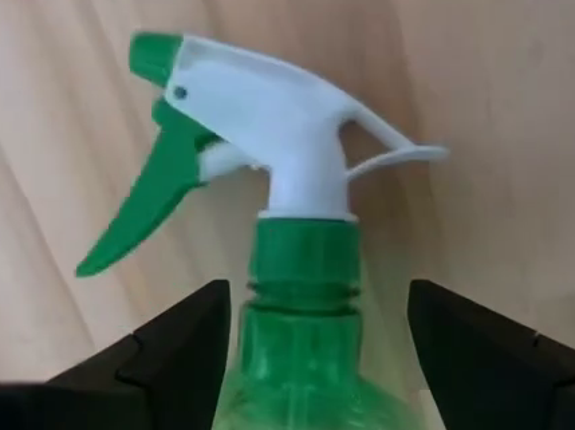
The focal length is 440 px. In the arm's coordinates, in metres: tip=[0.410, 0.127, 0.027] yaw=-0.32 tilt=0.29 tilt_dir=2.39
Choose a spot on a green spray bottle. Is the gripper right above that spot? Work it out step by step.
Green spray bottle: at (300, 358)
Going straight down, the gripper lands at: (323, 303)
Gap right in the image: about -0.003 m
Gap up in the image: about -0.012 m
Image right, in the arm's axes = (cos(yaw), sin(yaw)) = (cos(-0.32), sin(-0.32)) = (0.949, -0.315)
Image up, in the arm's axes = (-sin(yaw), cos(yaw)) = (0.315, 0.949)
Move = gap right * image right + gap up * image up = -0.003 * (0.949, -0.315) + (-0.012) * (0.315, 0.949) = (-0.007, -0.010) m
Target = tip + move = (0.410, 0.127) + (-0.007, -0.010) = (0.403, 0.117) m
Length of the move = sqrt((-0.007)^2 + (-0.010)^2) = 0.012 m
Lined up (within 0.02 m)? 0.012 < 0.02, so yes
